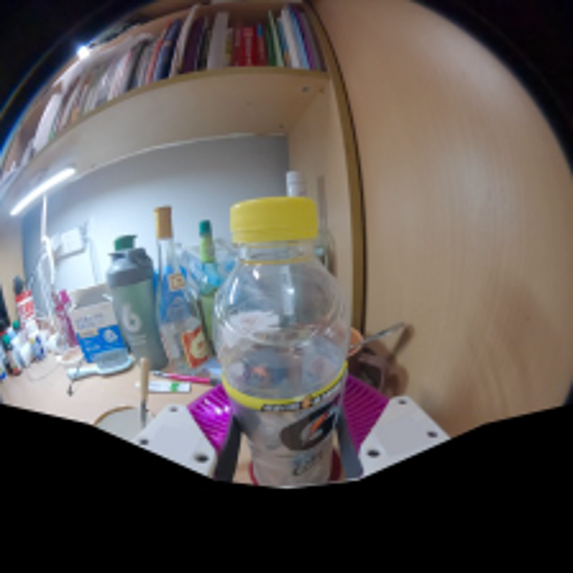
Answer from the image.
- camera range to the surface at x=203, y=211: 56.7 cm
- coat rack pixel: coat rack not visible
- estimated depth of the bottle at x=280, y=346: 7.3 cm
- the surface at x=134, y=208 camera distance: 50.6 cm
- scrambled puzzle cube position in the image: no scrambled puzzle cube in view
